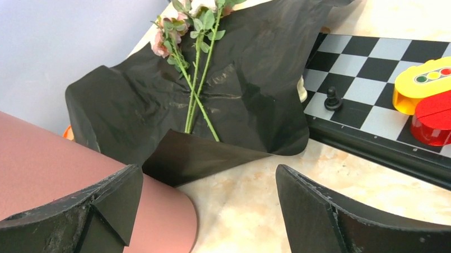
Input: Is the gap between the fingertips and the thin green stem located at (x=202, y=80) smaller than 10 centimeters?
1. Yes
2. No
Output: 2
Input: By how much should the gripper move forward to bring its tips level with the red block located at (x=432, y=117)?
1. 11.0 centimeters
2. 7.2 centimeters
Output: 2
Input: In which lateral direction, left or right, does the red block located at (x=432, y=117) sit relative to the gripper?
1. right
2. left
Output: 1
Input: Is the black pawn on the gripper's right or left side?
1. left
2. right
Output: 2
Input: Hey, is the yellow block located at (x=423, y=80) within 17 centimeters of your fingertips right now?
1. No
2. Yes
Output: 1
Input: How far in the gripper's pointing direction does the chessboard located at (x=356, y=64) lie beyond the fingertips?
1. 9.9 centimeters
2. 19.8 centimeters
3. 4.9 centimeters
Output: 2
Input: Is the chessboard leftward or rightward of the gripper?
1. right
2. left
Output: 1
